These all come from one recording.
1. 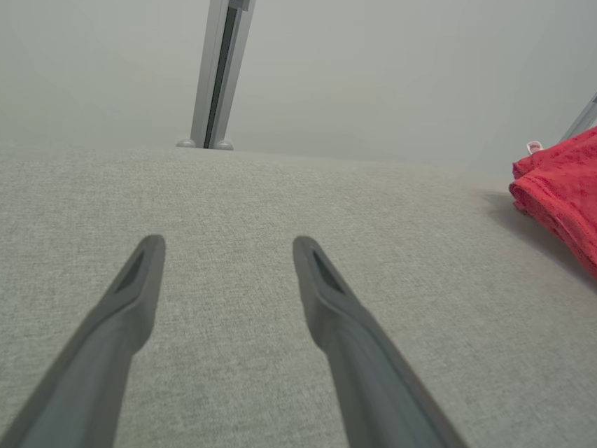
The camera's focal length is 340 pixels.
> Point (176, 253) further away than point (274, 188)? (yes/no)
No.
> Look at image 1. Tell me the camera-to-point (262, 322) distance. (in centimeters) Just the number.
18.0
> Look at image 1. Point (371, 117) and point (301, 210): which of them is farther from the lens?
point (371, 117)
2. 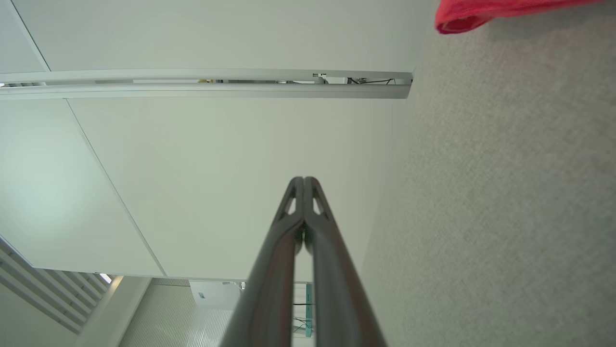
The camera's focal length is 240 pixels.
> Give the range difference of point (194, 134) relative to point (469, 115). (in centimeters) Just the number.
57.1
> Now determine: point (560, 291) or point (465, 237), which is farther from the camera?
point (465, 237)
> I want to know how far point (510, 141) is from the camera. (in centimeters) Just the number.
15.3
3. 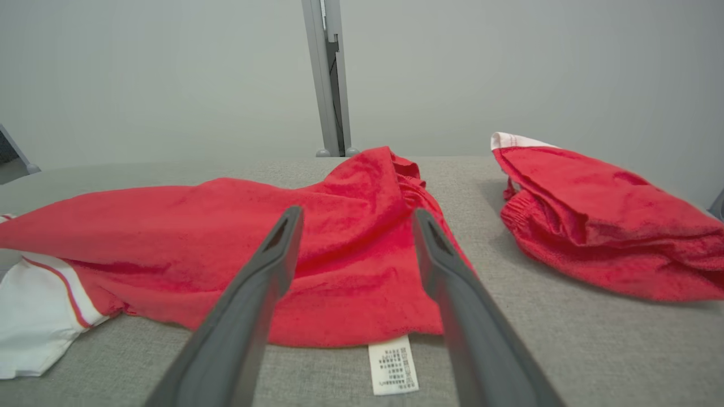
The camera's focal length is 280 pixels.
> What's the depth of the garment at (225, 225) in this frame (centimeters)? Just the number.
20.8
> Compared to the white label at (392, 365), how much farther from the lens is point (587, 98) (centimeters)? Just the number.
42.7
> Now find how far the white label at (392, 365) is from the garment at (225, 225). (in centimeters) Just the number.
15.1
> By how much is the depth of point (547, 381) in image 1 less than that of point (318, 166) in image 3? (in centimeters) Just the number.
17.6
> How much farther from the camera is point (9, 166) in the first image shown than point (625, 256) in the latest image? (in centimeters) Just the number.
4.3
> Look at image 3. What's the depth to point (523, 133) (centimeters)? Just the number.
64.5
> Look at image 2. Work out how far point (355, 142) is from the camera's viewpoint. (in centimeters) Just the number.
74.2
